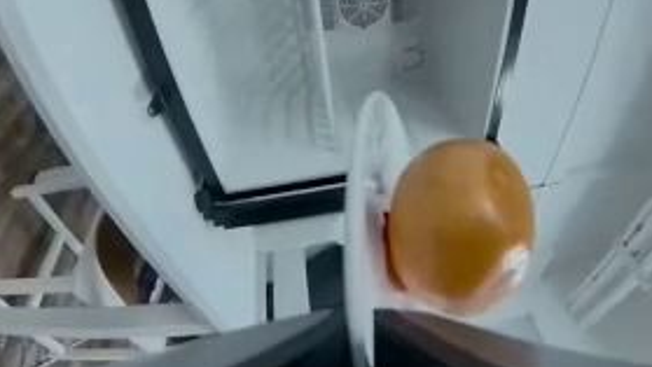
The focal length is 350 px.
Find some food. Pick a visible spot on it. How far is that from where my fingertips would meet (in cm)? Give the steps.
Where the fingertips would meet: at (395, 301), depth ≈ 11.0 cm
Food: at (461, 227), depth ≈ 14.1 cm
Ahead = object depth - fingertip depth = 14.1 - 11.0 = 3.1 cm
Right of the fingertips ≈ 2.9 cm
Down from the fingertips ≈ -1.7 cm
Total distance = √(ahead² + right² + down²) = √(3.1² + 2.9² + (-1.7)²) = 4.6 cm
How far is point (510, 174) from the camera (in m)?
0.148
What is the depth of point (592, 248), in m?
2.709
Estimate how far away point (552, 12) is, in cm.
118.4
